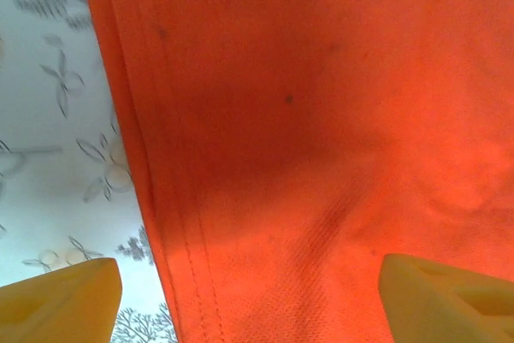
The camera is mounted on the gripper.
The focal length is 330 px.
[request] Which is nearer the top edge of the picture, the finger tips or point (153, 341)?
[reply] the finger tips
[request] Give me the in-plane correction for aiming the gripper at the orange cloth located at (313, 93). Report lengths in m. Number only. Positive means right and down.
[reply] 0.026, -0.034
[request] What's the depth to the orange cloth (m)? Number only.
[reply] 0.133
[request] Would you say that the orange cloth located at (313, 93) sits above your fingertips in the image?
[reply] yes
